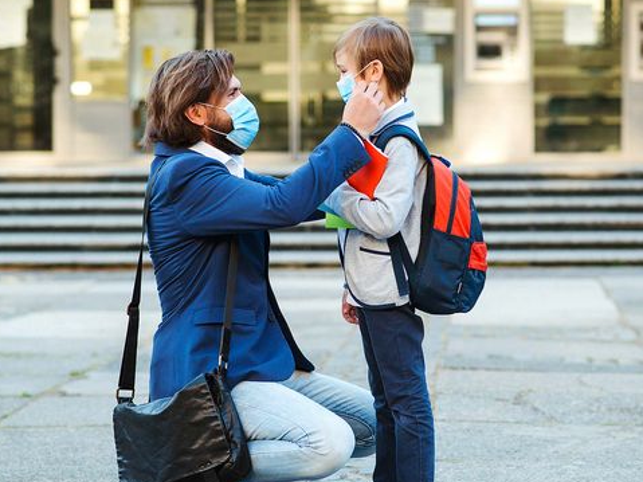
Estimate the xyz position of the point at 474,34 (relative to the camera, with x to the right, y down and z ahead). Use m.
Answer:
(1.99, -2.68, 37.48)

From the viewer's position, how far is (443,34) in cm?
3751

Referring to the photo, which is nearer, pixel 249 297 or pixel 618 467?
pixel 249 297

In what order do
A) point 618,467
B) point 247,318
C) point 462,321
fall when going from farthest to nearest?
1. point 462,321
2. point 618,467
3. point 247,318

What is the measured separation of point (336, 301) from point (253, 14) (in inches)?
604

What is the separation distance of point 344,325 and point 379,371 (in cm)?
1066

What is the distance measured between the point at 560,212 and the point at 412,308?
853 inches

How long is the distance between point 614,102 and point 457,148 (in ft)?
6.96

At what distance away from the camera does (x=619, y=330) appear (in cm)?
1923

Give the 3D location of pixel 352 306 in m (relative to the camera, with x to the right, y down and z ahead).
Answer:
(0.10, 0.21, 9.28)

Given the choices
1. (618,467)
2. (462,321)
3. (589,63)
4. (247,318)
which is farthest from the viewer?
(589,63)

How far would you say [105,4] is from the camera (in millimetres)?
37571

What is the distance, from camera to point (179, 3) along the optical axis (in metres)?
37.5

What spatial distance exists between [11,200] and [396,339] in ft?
76.2

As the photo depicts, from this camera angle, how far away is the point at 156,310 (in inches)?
856

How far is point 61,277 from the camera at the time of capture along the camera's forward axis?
89.6ft

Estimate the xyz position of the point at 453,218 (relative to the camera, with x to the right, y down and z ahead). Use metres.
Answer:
(0.41, -0.07, 8.93)

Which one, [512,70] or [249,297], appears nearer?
[249,297]

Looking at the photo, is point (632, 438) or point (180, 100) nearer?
point (180, 100)

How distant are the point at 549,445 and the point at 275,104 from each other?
25.6 metres

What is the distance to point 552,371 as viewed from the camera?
16.0 meters

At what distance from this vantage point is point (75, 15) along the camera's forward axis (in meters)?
37.7

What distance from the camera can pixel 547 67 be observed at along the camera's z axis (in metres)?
37.4
